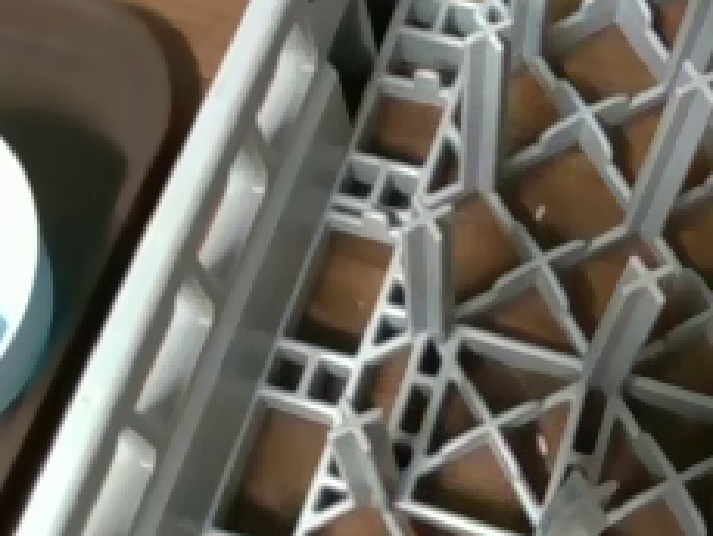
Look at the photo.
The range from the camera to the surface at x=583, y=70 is 34.7 cm.
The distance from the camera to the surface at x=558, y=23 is 34.4 cm.
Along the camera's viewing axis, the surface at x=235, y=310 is 27.3 cm out.
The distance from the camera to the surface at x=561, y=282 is 31.3 cm.
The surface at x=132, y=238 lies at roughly 34.1 cm from the camera.
